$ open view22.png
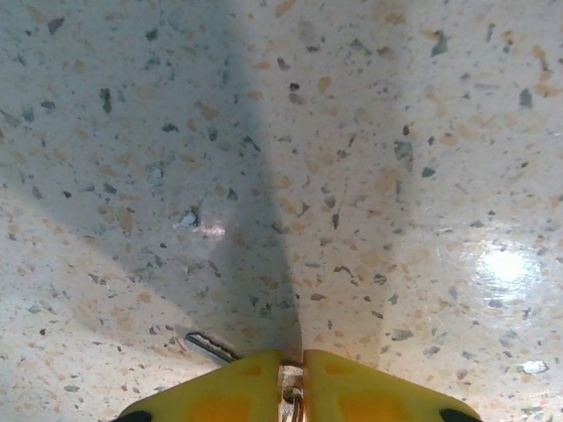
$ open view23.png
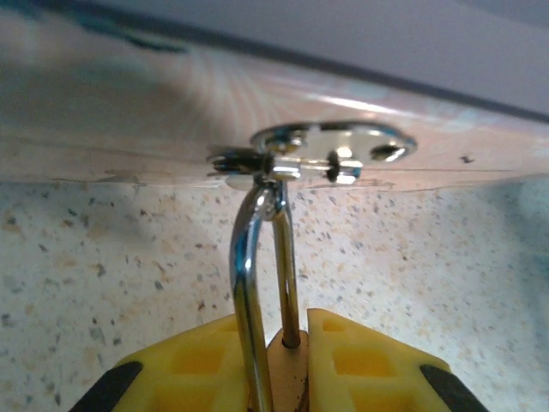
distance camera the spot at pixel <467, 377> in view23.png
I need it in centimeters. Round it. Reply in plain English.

That's 16 cm.

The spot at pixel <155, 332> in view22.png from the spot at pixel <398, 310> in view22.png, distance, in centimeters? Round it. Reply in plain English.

Around 6 cm, point to point.

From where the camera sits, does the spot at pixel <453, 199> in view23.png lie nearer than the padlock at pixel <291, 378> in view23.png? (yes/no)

No

